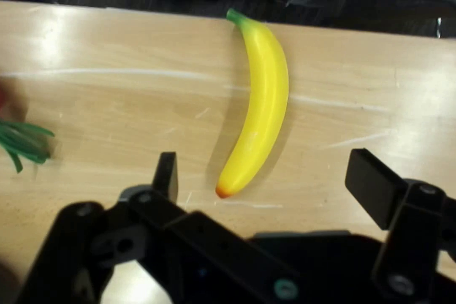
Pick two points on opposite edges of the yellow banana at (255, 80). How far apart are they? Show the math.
True size: about 15.4 cm
Endpoints: (249, 181), (259, 22)
Size in pixels = sqrt((259 - 249)^2 + (181 - 22)^2) = 159 px
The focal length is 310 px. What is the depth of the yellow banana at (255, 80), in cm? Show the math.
Depth = focal length * true size / size in pixels = 310 * 15.4 / 159 = 30.0 cm
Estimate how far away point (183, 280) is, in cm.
8.8
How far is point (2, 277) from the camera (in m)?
0.394
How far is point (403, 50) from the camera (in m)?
0.305
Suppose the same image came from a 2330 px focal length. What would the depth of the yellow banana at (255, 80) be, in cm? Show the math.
Depth = focal length * true size / size in pixels = 2330 * 15.4 / 159 = 225.7 cm
